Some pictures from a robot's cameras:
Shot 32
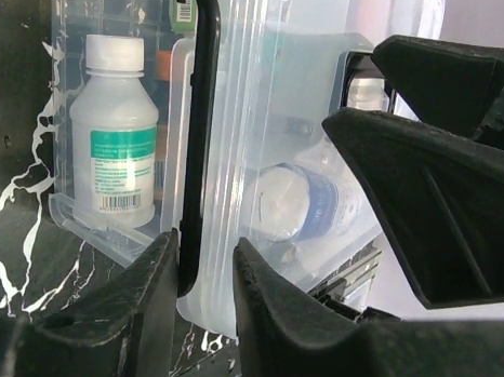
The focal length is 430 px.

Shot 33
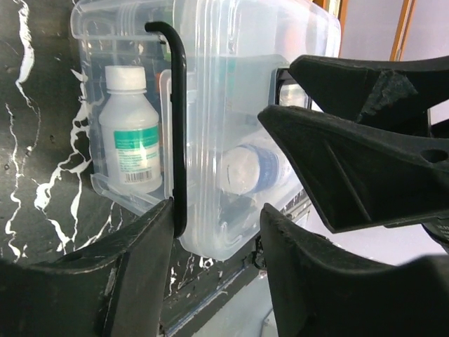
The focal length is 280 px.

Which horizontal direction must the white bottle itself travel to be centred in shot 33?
right
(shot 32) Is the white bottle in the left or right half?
left
